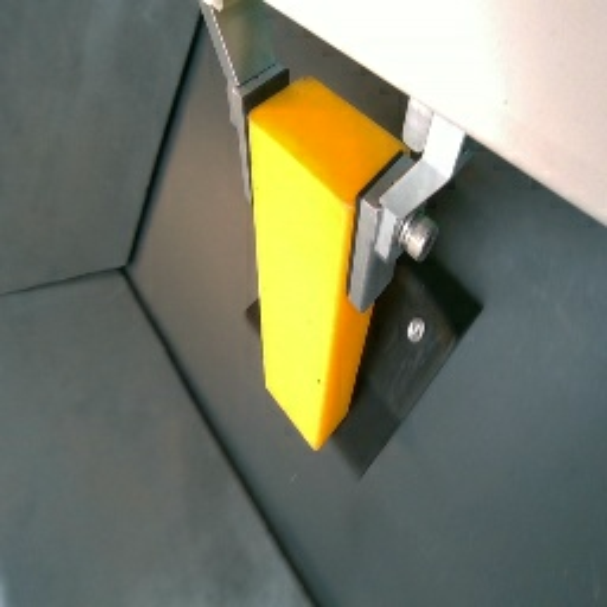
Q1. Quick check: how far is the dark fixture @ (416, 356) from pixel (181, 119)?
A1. Approximately 26.7 cm

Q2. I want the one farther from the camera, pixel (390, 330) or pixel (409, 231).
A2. Pixel (390, 330)

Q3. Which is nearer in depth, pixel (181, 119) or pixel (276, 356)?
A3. Pixel (276, 356)

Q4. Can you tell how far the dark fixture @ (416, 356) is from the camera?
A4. Approximately 23.7 cm

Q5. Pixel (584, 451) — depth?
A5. Approximately 19.7 cm

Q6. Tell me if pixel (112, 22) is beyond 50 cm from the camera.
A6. No

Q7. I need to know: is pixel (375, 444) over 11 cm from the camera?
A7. Yes

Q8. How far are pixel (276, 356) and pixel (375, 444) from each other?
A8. Approximately 8.3 cm

